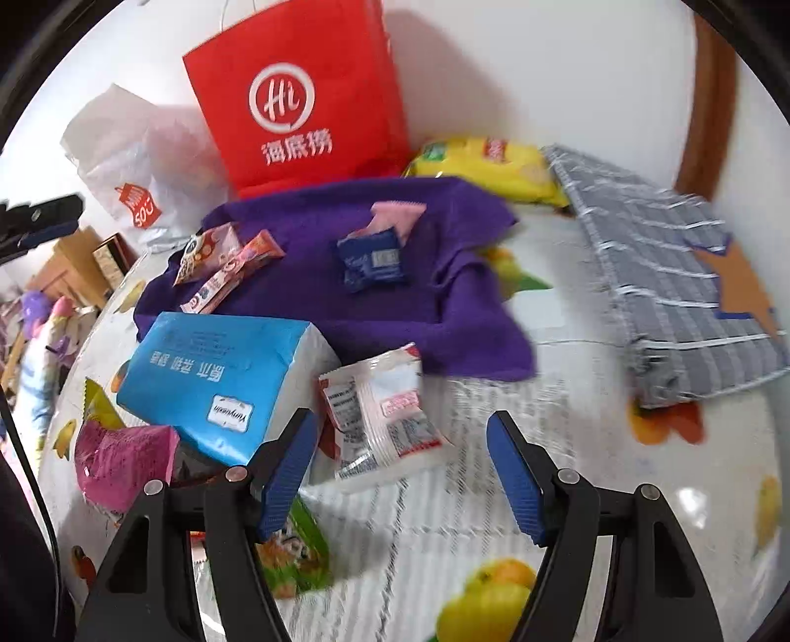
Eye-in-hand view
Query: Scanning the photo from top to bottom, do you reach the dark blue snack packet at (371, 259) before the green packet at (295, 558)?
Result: yes
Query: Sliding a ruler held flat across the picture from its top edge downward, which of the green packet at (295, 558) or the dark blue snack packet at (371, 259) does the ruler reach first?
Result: the dark blue snack packet
